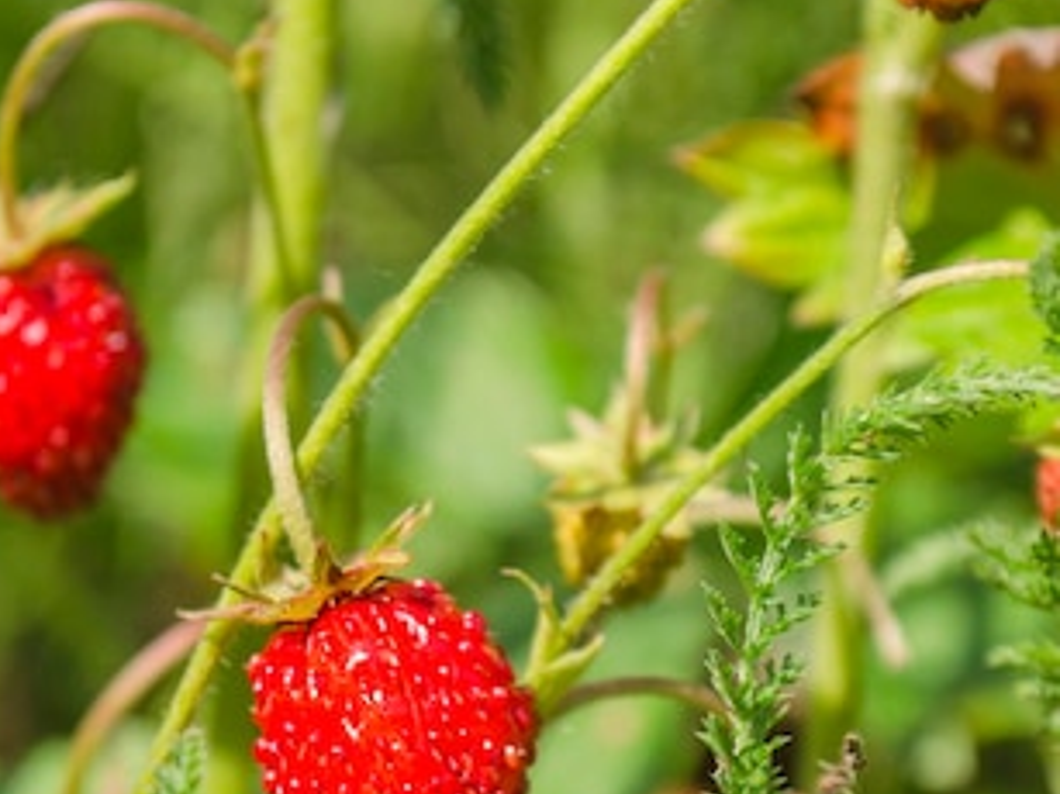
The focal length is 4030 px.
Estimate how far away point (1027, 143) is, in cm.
22.4
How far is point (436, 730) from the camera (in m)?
0.177
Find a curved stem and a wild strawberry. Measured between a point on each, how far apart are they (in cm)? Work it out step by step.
Curved stem: pixel (764, 422), depth ~ 17.7 cm
Wild strawberry: pixel (395, 747), depth ~ 17.6 cm
Gap in the image plane ~ 2.2 cm
Depth gap = 17.7 - 17.6 = 0.1 cm
Total distance = sqrt(gap in the image plane**2 + depth gap**2) = sqrt(2.2**2 + 0.1**2) = 2.2 cm
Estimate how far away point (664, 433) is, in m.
0.209
